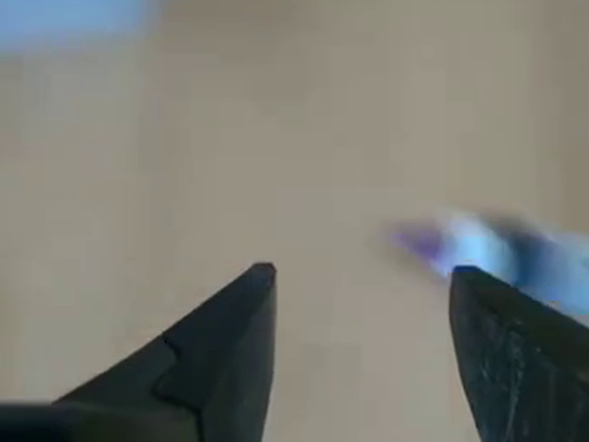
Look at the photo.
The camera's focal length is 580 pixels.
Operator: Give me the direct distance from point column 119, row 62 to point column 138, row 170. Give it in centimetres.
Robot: 5.0
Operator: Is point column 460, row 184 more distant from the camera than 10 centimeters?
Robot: Yes
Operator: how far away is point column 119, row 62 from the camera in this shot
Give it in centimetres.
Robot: 25.1
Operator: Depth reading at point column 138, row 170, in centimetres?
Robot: 24.4
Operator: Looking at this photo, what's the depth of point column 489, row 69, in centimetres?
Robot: 27.6
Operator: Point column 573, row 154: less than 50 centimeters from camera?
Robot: Yes
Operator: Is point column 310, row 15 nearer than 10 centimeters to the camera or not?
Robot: No
